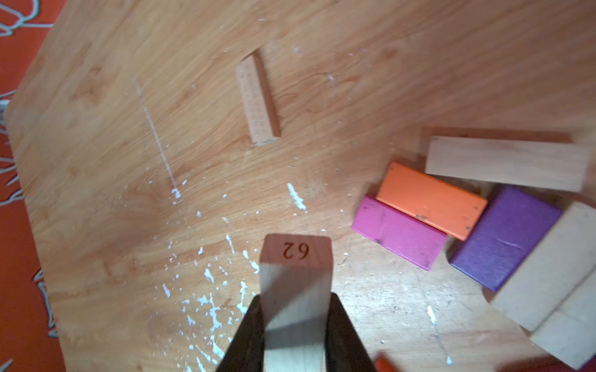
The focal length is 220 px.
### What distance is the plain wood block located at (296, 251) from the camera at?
approx. 7.3 cm

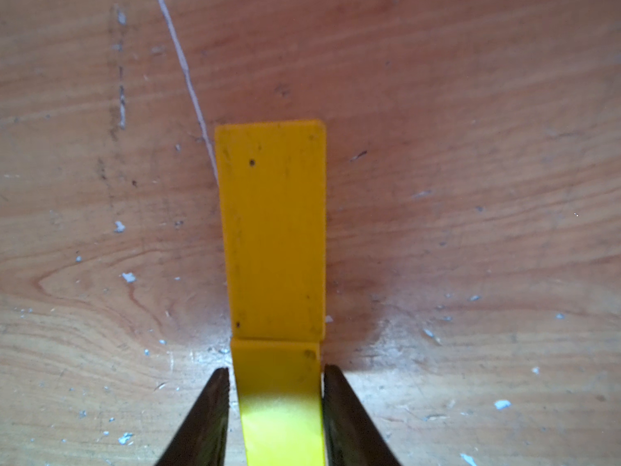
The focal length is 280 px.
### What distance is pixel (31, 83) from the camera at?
approx. 8.0 cm

